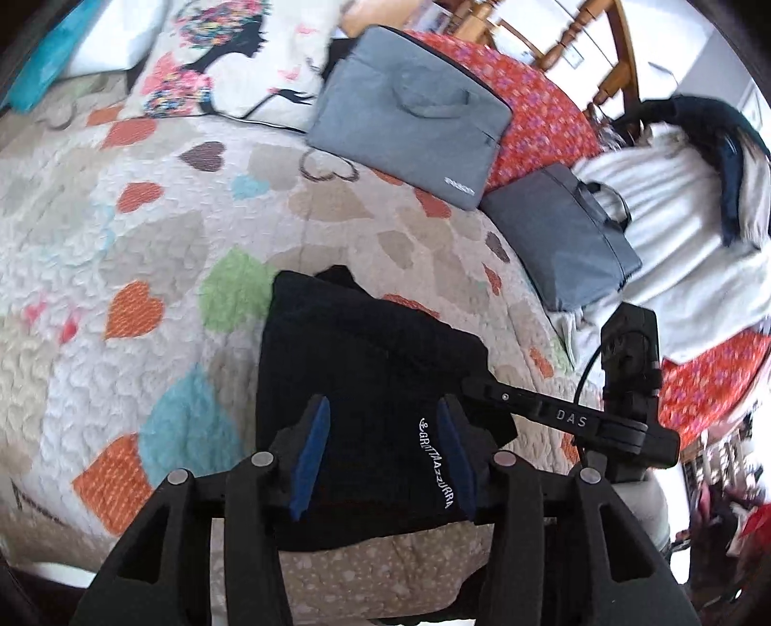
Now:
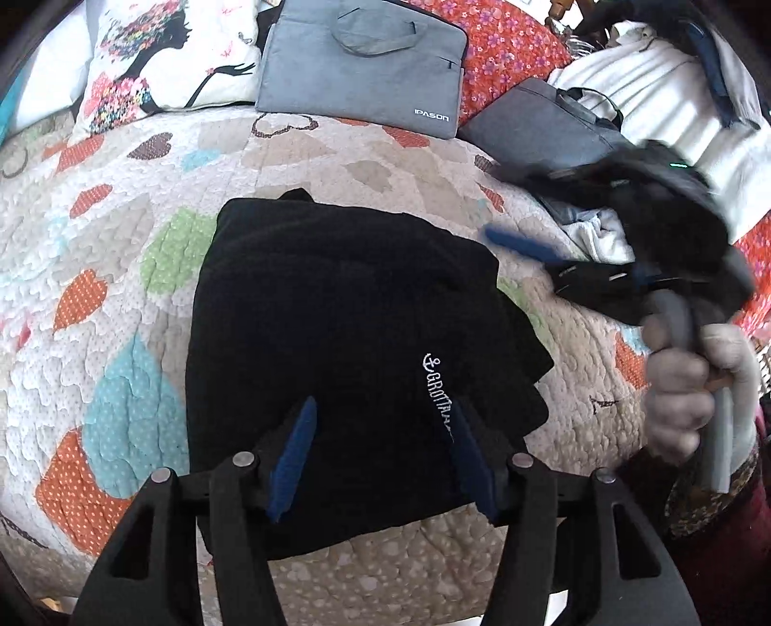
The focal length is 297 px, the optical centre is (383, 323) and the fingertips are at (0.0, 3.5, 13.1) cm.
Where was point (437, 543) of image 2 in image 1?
[401, 554]
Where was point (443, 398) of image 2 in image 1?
[431, 450]
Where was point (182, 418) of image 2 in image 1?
[237, 443]
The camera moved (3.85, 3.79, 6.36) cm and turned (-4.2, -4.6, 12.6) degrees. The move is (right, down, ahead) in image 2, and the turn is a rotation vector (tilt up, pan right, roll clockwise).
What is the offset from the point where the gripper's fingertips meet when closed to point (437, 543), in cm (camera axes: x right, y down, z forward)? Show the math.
In image 1: (401, 554)
Lens distortion: too large to triangulate
Estimated depth ≈ 13.4 cm
Right of the camera ≈ 3.1 cm
Down from the camera ≈ 12.7 cm
From the fingertips = (right, down, depth) - fingertips = (3.1, 12.7, 13.4) - (0.0, 3.5, 13.1) = (3.1, 9.2, 0.3) cm
If I closed now, would that point be between the fingertips? no
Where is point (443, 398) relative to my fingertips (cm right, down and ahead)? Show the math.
In image 1: (431, 450)
Lens distortion: too large to triangulate
Estimated depth ≈ 13.6 cm
Right of the camera ≈ 2.8 cm
Down from the camera ≈ 3.6 cm
From the fingertips = (right, down, depth) - fingertips = (2.8, 3.6, 13.6) - (0.0, 3.5, 13.1) = (2.8, 0.1, 0.5) cm
If I closed now, would that point be between the fingertips? maybe
